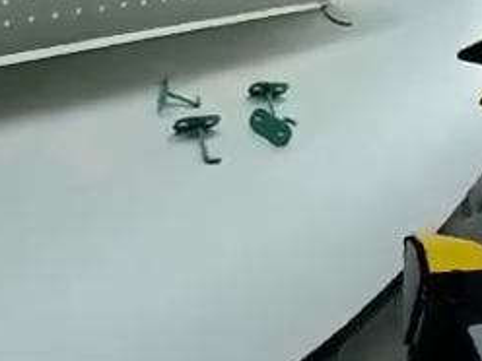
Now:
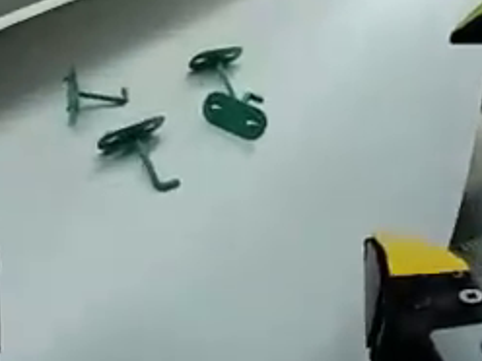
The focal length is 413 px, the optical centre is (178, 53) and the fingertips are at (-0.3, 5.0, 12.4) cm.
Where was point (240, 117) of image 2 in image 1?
[273, 129]
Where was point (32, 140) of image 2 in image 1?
[128, 116]
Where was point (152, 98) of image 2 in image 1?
[217, 106]
